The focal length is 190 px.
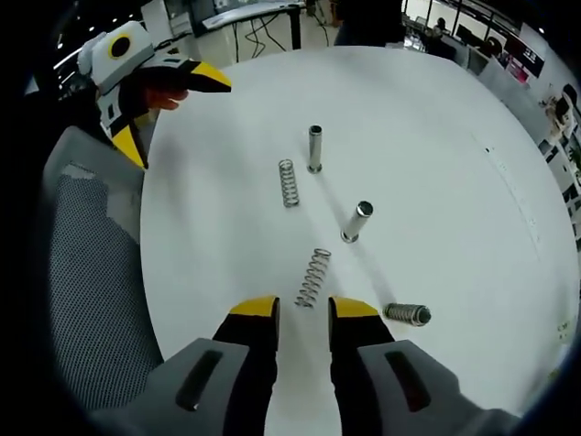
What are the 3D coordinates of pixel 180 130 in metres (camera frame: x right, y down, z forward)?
(-0.189, -0.148, 0.270)

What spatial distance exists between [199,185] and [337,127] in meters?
0.192

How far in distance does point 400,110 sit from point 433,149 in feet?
0.306

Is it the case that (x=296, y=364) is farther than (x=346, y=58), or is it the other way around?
(x=346, y=58)

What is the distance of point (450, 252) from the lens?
15.1cm

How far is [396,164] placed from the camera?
20.2 cm

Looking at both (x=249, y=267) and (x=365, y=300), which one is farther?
(x=249, y=267)

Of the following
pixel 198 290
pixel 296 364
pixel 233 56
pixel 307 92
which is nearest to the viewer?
pixel 296 364

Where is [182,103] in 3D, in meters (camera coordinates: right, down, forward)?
(-0.233, -0.241, 0.316)

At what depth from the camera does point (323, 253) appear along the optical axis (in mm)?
168

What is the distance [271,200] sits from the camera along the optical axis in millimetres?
196

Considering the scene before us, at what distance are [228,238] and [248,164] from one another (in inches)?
3.59

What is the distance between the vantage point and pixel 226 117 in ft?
0.875

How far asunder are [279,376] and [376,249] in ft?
0.473

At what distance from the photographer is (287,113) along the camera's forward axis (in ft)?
0.838

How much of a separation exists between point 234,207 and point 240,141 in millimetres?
99

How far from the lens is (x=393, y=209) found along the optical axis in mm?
179

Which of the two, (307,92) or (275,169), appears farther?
(307,92)

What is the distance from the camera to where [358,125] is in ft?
0.770

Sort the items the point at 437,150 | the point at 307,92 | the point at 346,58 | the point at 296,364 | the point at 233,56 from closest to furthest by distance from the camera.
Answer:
1. the point at 296,364
2. the point at 437,150
3. the point at 307,92
4. the point at 346,58
5. the point at 233,56

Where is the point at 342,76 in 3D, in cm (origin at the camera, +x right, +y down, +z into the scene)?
(10.1, -28.2, 30.2)

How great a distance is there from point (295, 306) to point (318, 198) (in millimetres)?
105

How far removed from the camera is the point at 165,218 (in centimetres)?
19.9
